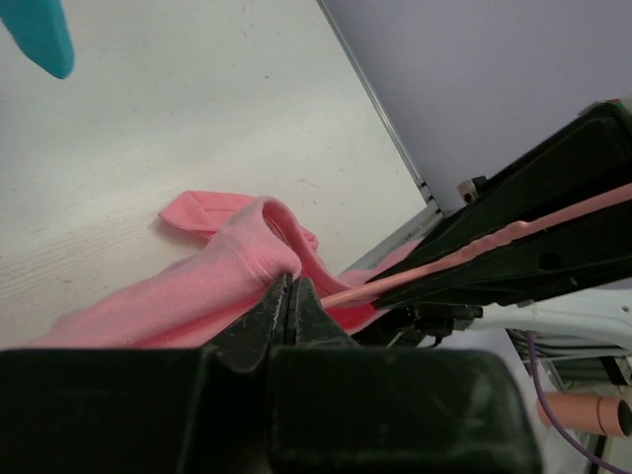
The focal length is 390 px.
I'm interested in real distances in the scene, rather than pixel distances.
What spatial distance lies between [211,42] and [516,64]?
450mm

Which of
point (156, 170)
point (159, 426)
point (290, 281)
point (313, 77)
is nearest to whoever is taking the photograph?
point (159, 426)

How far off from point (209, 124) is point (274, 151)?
0.094m

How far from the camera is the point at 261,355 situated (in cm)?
7.6

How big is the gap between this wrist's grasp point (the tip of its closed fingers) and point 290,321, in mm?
51

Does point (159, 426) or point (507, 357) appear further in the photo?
point (507, 357)

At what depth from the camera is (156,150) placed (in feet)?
1.458

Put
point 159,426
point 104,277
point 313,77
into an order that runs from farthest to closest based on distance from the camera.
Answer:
1. point 313,77
2. point 104,277
3. point 159,426

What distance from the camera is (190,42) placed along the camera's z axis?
0.503 metres

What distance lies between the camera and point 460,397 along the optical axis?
0.032 m

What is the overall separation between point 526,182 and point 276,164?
0.405 metres

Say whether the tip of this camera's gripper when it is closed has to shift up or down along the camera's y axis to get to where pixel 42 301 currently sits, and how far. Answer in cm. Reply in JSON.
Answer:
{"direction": "down", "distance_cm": 3.9}

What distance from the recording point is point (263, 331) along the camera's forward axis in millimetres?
91

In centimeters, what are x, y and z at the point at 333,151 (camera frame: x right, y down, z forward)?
(3.8, -13.9, 60.6)

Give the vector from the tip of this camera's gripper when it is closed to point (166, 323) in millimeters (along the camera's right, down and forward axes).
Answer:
(-66, 24, 43)

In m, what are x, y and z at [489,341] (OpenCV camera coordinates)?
(0.336, 0.187, 0.717)

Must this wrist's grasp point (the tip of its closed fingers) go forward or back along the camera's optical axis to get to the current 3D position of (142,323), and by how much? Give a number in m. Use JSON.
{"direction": "forward", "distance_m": 0.048}

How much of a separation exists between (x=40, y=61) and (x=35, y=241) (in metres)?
0.214

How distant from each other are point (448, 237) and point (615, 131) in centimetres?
7.5

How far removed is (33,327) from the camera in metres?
0.341

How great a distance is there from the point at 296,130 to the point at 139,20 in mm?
241

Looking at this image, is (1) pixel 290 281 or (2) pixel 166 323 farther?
(2) pixel 166 323

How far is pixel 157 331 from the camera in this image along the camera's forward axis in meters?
0.195

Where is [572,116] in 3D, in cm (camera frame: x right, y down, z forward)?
(38.8, -18.3, 56.4)

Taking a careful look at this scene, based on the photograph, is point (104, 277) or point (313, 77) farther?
point (313, 77)

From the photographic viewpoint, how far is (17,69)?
0.382 metres

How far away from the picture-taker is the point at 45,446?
30 millimetres
